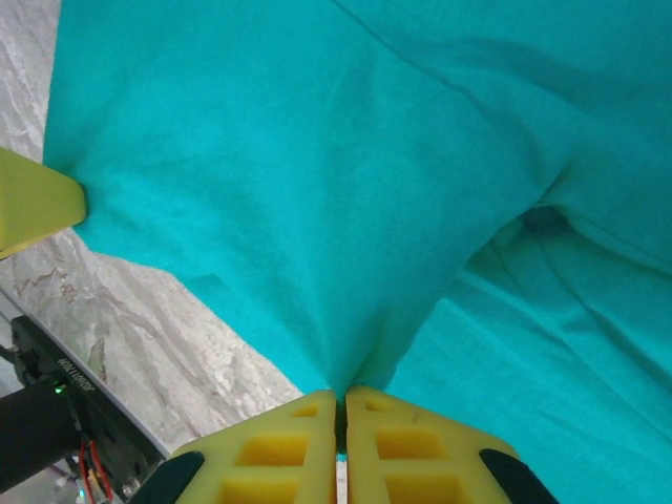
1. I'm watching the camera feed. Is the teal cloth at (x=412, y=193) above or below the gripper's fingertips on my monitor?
above
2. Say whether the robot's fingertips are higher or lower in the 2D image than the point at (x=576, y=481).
higher
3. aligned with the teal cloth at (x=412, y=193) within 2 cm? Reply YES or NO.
NO
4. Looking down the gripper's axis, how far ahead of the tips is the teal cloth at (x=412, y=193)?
34 mm
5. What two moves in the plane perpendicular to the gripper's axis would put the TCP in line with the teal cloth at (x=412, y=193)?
19 mm to the right, 40 mm up
